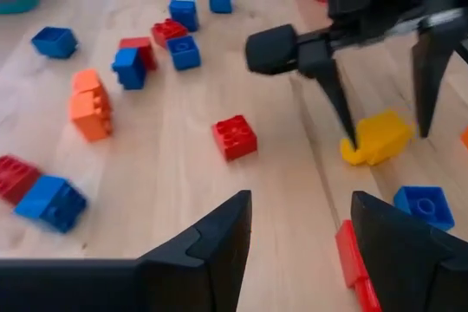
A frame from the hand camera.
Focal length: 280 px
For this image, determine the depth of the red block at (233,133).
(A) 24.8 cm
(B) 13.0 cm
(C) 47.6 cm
(A) 24.8 cm

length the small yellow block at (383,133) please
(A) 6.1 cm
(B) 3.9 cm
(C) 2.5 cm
(A) 6.1 cm

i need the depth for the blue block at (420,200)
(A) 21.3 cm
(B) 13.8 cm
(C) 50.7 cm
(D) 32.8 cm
(A) 21.3 cm

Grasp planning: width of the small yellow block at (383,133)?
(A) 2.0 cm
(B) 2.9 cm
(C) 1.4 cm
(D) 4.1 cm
(D) 4.1 cm

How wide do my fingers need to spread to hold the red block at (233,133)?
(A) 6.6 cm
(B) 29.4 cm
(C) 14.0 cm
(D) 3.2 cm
(D) 3.2 cm

